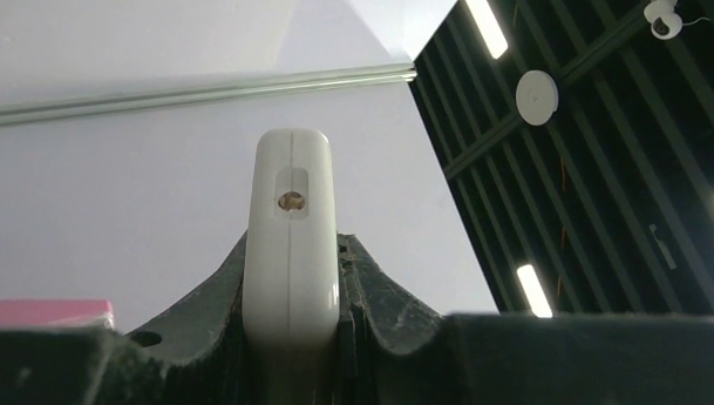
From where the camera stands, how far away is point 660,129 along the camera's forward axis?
1.958m

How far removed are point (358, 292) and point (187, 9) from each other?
81.3cm

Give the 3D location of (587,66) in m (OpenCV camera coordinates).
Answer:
(0.905, -0.539, 2.054)

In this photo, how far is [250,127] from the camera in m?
1.026

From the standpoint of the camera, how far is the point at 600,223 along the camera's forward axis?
2152mm

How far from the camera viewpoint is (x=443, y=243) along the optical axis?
1.093m

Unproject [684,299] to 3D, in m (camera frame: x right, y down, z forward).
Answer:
(1.185, 0.352, 1.961)

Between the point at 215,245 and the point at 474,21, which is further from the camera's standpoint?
the point at 474,21

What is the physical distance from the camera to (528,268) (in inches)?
103.39

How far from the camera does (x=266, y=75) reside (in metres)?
1.045

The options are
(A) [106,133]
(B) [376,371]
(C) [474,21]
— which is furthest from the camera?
(C) [474,21]

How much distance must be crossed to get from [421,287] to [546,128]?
5.068ft

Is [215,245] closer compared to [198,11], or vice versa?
[198,11]

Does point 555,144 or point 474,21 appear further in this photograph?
point 474,21

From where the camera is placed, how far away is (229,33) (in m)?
0.878

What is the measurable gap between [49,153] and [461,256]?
83.3 centimetres

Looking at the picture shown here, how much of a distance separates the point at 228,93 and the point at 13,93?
390 mm

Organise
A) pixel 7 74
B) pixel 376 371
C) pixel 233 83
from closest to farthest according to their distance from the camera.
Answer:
1. pixel 376 371
2. pixel 7 74
3. pixel 233 83

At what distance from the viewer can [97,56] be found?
81.4cm

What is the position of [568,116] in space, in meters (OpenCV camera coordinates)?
(0.903, -0.372, 2.252)

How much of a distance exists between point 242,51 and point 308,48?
0.461 feet

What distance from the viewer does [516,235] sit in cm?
264.3

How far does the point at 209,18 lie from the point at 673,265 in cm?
190.7
